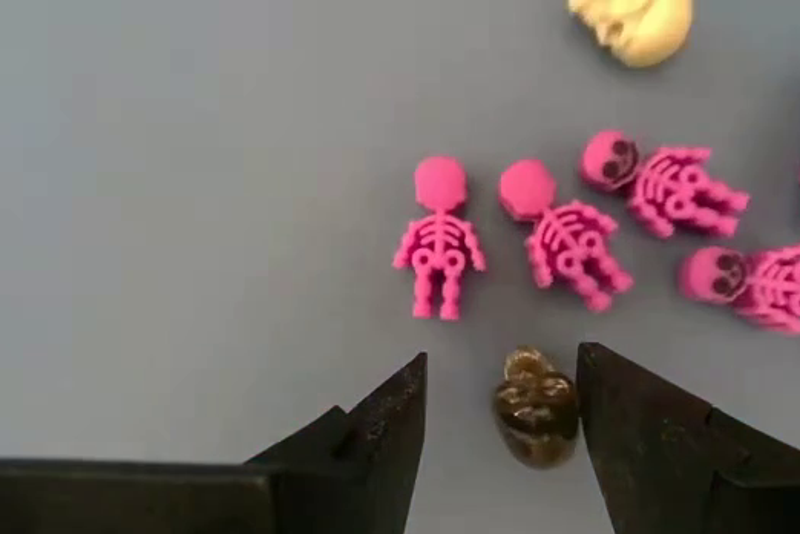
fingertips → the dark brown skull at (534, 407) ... 1.5 centimeters
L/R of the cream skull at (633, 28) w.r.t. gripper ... right
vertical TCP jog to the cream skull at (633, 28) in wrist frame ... 6.9 centimeters up
